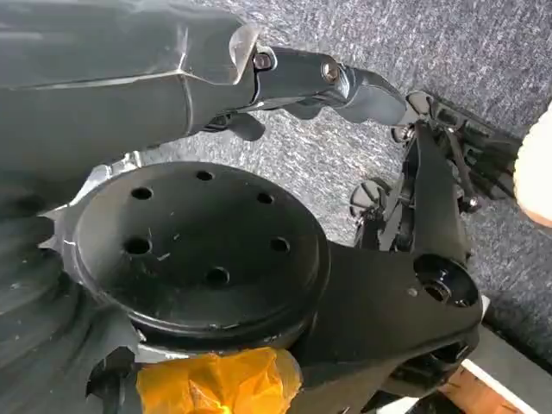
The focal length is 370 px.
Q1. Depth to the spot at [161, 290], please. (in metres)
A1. It's roughly 0.126 m from the lens.

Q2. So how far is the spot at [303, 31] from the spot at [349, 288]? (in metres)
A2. Roughly 0.538 m in a straight line.

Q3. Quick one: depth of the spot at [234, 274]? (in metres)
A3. The depth is 0.136 m.

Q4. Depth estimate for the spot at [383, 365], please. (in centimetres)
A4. About 17.0 cm from the camera.

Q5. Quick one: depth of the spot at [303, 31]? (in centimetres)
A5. 61.4 cm from the camera.

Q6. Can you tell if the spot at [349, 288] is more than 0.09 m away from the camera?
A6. Yes.

